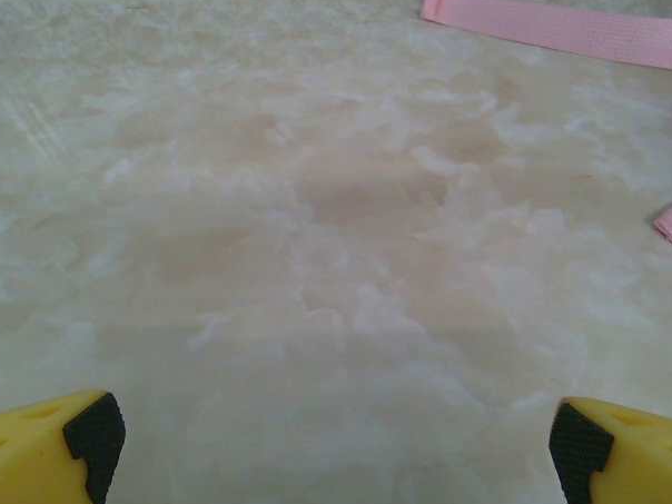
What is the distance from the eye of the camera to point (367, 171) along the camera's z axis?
216mm

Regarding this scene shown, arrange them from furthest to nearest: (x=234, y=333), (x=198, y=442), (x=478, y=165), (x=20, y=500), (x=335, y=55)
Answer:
(x=335, y=55), (x=478, y=165), (x=234, y=333), (x=198, y=442), (x=20, y=500)

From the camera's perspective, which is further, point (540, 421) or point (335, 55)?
point (335, 55)

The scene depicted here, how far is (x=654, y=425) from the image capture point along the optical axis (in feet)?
0.250

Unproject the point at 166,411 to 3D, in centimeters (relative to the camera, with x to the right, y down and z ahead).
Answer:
(-5.7, 5.4, 14.6)

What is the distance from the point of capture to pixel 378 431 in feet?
0.470

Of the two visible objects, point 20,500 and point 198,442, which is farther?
point 198,442

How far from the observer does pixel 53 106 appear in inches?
9.75

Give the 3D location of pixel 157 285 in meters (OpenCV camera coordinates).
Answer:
(-0.072, 0.014, 0.176)

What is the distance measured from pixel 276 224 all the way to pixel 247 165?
0.138ft

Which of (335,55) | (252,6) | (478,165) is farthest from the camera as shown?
(252,6)

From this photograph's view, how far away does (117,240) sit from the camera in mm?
189

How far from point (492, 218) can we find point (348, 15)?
0.664 feet

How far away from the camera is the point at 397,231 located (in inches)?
7.63

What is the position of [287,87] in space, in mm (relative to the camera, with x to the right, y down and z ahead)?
(-29, -97, 258)

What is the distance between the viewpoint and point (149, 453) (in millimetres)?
138

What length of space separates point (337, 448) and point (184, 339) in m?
0.068

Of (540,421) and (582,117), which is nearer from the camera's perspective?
(540,421)

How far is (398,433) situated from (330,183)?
11.7 cm

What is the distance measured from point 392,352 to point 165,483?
0.086 meters

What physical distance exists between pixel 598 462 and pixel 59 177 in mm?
240

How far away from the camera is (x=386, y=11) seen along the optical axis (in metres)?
0.316

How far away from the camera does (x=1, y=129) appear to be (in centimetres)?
23.5
